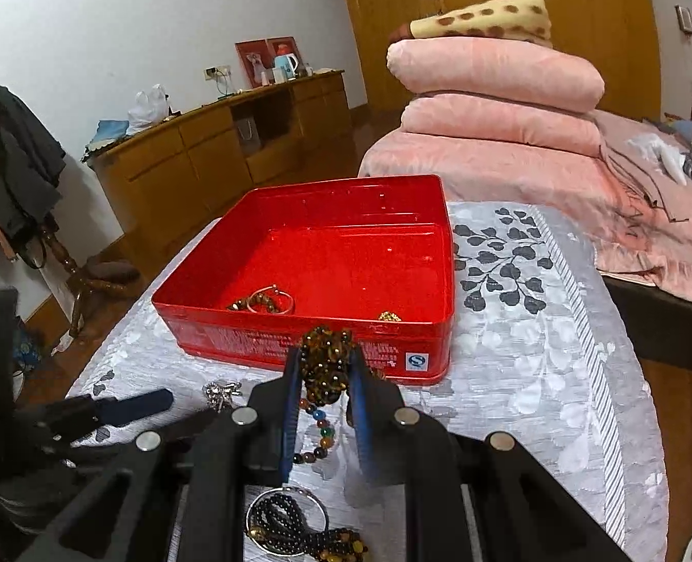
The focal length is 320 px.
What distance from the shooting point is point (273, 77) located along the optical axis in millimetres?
1932

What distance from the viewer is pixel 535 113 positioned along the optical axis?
661mm

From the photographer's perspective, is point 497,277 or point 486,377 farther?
point 497,277

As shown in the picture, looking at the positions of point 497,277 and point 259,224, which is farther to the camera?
point 259,224

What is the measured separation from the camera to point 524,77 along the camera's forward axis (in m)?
0.597

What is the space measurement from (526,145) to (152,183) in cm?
159.7

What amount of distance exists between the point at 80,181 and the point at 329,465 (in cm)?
198.5

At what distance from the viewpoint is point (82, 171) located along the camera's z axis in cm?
125.3

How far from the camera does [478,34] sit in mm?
628

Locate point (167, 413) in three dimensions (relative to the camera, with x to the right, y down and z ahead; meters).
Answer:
(-0.150, 0.114, 0.220)

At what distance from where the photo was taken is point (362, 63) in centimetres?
329.4

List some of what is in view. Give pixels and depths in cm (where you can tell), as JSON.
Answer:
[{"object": "metal ring", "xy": [284, 518]}, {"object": "coat stand", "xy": [75, 273], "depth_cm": 112.2}, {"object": "wooden cabinet", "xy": [221, 149], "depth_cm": 161.8}]

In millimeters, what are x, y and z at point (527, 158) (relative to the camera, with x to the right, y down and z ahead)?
(477, -314, 676)

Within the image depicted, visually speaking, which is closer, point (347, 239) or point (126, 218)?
point (347, 239)

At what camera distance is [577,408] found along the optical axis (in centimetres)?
16.8

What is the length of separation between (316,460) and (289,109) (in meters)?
2.343

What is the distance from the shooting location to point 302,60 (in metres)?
2.529

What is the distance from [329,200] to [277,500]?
0.332 metres
